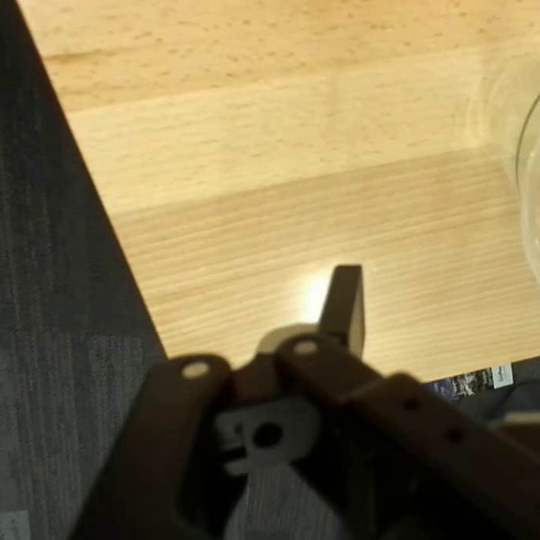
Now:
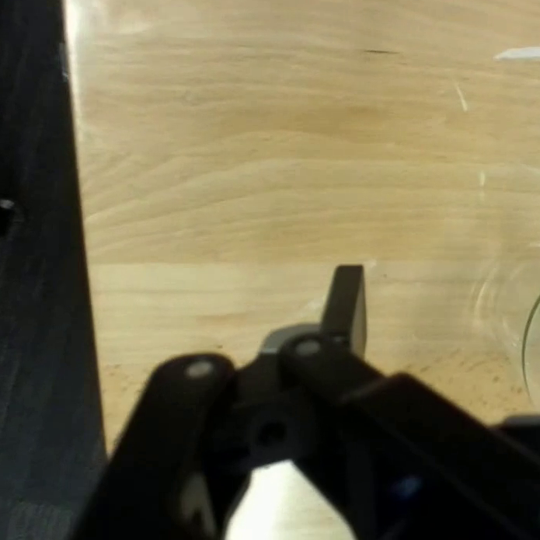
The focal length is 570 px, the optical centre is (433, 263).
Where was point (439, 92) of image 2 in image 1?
out of view
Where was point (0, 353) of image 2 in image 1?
[25, 196]
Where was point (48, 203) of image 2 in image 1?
[18, 25]
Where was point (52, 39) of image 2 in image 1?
out of view
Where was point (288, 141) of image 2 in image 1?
out of view
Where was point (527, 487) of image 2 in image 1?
on the gripper
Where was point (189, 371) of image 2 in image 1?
on the gripper
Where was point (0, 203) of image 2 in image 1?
out of view
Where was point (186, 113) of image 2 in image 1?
out of view
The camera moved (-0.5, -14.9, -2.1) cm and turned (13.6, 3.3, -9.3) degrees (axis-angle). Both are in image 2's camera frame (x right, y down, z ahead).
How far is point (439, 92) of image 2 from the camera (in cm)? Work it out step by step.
In image 1: out of view, so can't triangulate
Depth by eye ~ 23.8 cm
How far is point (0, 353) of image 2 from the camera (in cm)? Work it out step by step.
In image 1: (25, 196)
Lens distortion: small
With the camera's turn undone = (25, 196) rotated by (-13.6, -3.3, 9.3) degrees = (-15, 261)
Shift in y = 261 - 353 = -92 px
Pixels from centre = 261 - 263 = -2 px
Depth = (focal length * move down - pixels from centre * move ahead) / shift = (570 * (-14.9) - (-2) * (-2.1)) / (-92) = (-8493 - 4.2) / (-92) = -8497.2 / (-92) = 92.4 cm
